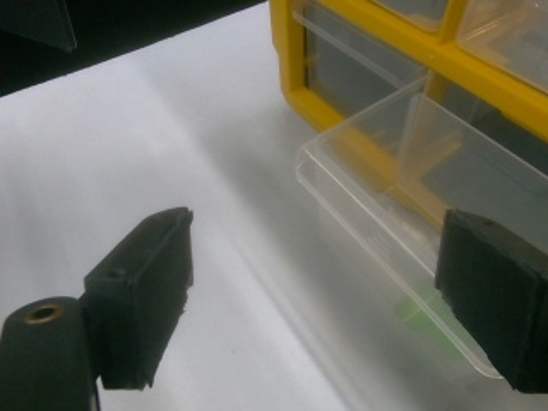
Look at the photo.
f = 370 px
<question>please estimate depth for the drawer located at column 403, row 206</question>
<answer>Approximately 26.5 cm.</answer>
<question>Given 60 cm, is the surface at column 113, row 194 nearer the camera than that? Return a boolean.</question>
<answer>true</answer>
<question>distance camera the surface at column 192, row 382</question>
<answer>Roughly 21.0 cm from the viewpoint.</answer>
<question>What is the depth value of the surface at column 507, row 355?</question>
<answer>Maybe 7.3 cm.</answer>
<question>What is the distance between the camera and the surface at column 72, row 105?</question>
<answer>Close to 36.5 cm.</answer>
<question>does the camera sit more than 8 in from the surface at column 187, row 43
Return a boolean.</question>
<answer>true</answer>
